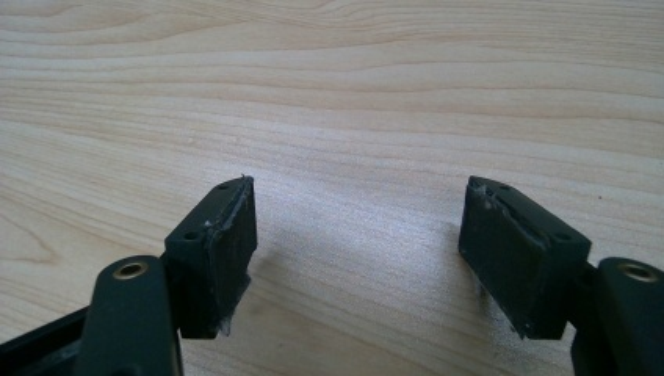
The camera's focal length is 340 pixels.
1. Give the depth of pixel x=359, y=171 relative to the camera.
roughly 4.8 in
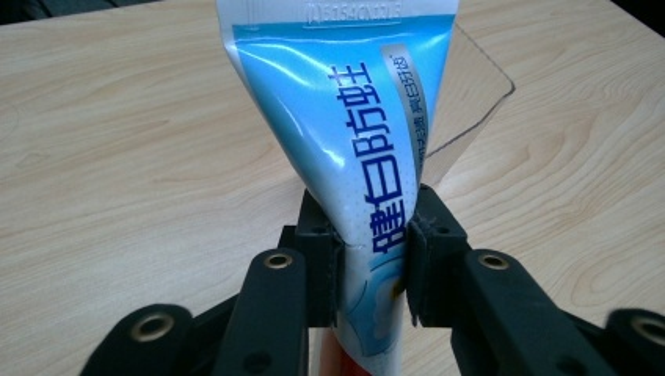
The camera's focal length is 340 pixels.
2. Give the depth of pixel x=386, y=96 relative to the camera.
roughly 3.3 in
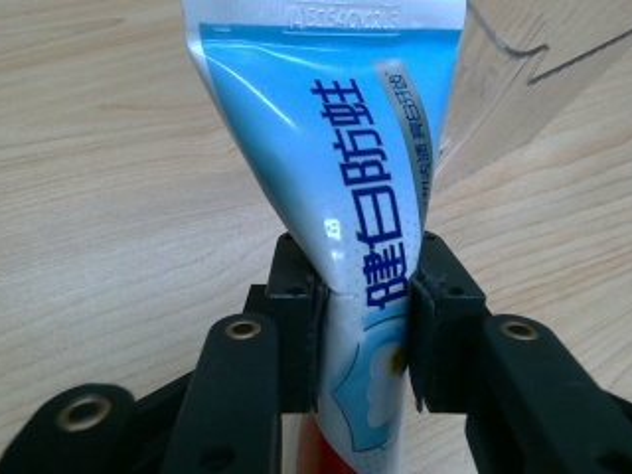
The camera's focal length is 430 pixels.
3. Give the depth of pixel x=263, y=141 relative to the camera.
roughly 3.1 in
